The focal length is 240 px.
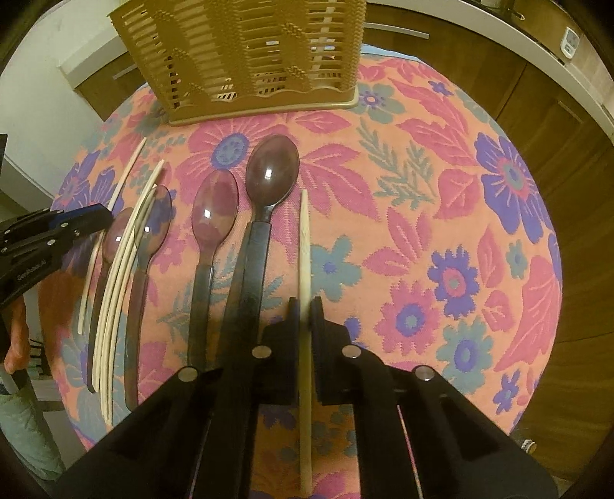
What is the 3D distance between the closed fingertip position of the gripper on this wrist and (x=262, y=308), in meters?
0.026

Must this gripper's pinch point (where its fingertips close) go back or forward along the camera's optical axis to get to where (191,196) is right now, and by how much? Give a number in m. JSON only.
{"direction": "forward", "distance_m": 0.027}

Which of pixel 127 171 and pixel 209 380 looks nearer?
pixel 209 380

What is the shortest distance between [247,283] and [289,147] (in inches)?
3.57

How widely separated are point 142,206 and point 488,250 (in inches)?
10.31

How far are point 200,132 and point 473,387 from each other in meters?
0.293

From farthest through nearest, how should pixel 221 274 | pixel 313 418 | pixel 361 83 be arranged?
pixel 361 83 > pixel 221 274 > pixel 313 418

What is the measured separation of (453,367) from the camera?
0.367 ft

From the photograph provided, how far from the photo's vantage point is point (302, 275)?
13.2 cm

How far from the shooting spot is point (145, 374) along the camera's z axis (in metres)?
0.119

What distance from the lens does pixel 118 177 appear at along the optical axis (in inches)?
6.81

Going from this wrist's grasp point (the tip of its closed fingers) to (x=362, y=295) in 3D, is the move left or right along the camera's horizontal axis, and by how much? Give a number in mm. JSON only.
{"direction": "right", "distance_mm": 31}

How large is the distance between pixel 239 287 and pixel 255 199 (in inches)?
2.14

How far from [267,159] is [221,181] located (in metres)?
0.041

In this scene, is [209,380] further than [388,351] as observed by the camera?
No

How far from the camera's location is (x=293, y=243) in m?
0.141

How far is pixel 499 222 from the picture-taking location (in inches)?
5.42

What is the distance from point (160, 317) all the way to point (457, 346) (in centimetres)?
19.2

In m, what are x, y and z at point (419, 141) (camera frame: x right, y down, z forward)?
(0.093, -0.088, 0.162)

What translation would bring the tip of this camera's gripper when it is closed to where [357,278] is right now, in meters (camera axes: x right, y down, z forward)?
(0.029, -0.020, 0.004)

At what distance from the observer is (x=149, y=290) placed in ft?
0.448

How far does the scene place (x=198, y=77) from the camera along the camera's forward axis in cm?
13.7

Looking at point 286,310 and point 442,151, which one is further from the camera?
point 442,151

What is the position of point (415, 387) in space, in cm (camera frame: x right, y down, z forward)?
(3.6, 4.5, 6.1)

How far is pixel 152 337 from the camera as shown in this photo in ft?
0.417

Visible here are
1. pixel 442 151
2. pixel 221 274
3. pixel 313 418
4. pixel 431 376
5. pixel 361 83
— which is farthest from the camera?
pixel 361 83

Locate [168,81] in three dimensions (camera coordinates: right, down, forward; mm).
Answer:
(-117, -142, 135)
